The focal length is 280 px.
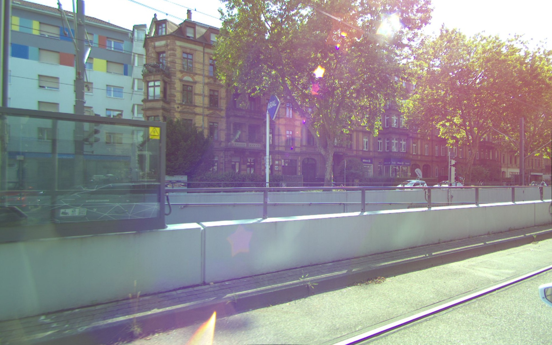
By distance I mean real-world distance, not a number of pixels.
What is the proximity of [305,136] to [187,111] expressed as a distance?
15784mm

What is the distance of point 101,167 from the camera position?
2.92m

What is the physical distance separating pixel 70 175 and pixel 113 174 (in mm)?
382

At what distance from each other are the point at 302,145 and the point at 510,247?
32617 millimetres

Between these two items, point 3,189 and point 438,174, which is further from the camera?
point 438,174

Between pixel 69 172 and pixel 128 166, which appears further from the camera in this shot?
pixel 128 166

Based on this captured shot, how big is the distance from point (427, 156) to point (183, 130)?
45.5 metres

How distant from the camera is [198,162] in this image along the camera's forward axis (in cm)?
2566

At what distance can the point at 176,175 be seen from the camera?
2386 cm

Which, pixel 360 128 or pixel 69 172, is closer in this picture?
pixel 69 172

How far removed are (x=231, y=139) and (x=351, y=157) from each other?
16.0 m

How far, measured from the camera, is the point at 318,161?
39426 mm

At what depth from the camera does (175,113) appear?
29834 millimetres

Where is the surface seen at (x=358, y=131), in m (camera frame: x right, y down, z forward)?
(12.35, -6.32, 43.62)

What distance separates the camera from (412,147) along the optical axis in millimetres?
50720

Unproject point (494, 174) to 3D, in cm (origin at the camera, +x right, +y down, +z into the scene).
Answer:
(4199, 3, 5480)

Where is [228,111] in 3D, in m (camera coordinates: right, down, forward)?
(-5.54, -6.72, 31.56)

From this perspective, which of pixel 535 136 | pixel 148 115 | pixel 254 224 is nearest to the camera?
pixel 254 224

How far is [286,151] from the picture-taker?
1444 inches

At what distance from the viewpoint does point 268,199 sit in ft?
42.4

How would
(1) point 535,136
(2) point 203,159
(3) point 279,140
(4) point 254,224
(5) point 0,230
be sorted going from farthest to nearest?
(1) point 535,136, (3) point 279,140, (2) point 203,159, (4) point 254,224, (5) point 0,230

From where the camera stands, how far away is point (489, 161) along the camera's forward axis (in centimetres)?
6139

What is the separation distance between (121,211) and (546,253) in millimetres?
11853
